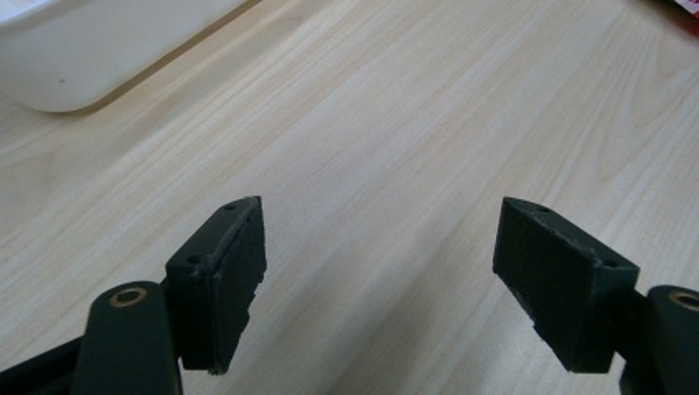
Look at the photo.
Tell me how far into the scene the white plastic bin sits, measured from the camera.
about 5.1 inches
